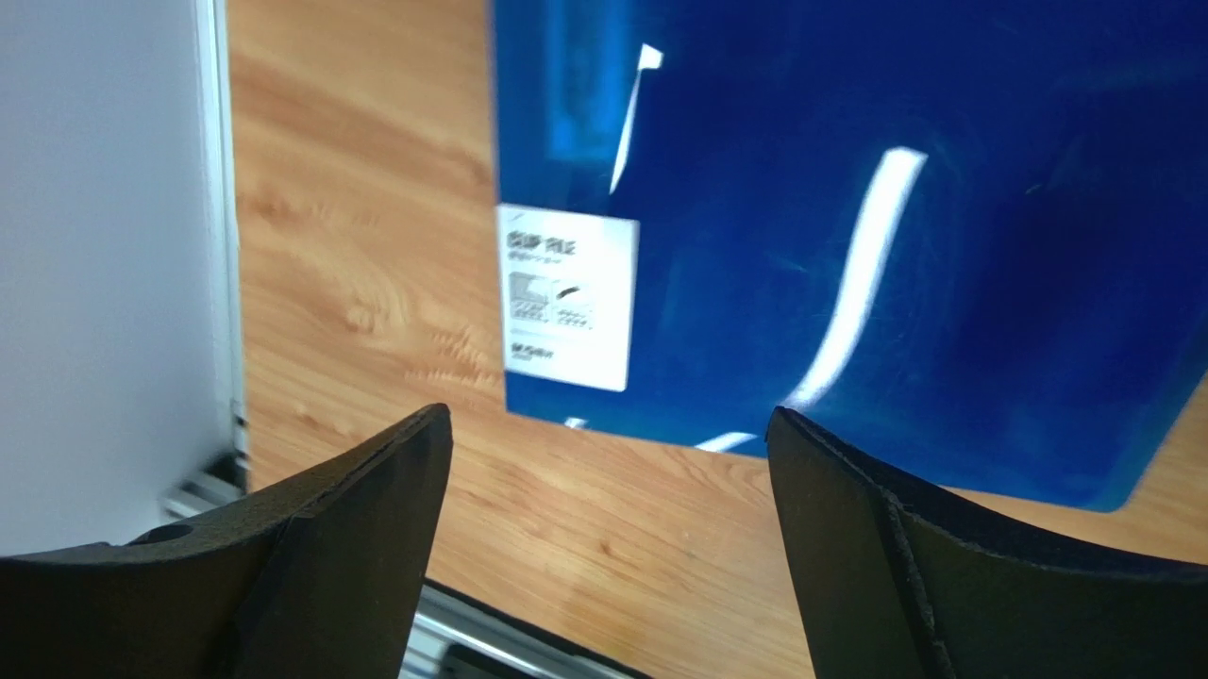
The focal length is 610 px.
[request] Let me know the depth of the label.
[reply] 8.9 in
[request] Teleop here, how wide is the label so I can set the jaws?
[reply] 2.0 in
